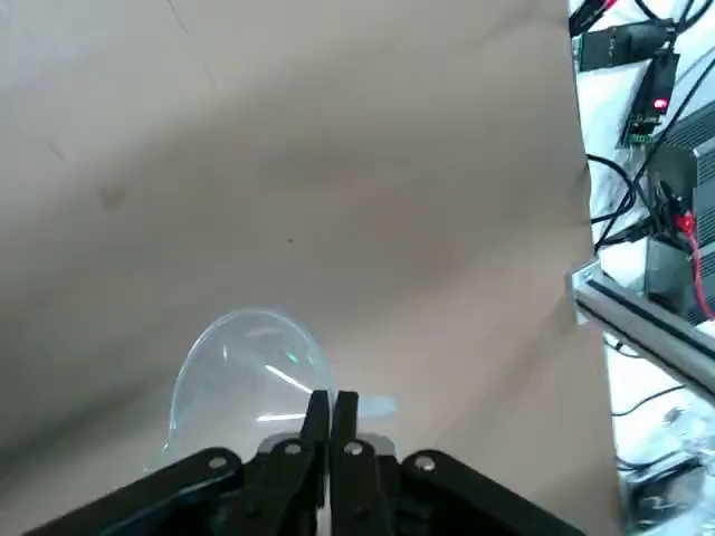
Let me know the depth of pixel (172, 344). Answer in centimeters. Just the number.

38.7

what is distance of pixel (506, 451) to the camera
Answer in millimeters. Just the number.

614

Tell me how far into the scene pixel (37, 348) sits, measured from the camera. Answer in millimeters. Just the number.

352

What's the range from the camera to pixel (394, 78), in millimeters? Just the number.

348

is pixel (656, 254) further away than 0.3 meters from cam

yes

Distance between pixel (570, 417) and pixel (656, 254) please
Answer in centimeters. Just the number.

26.1

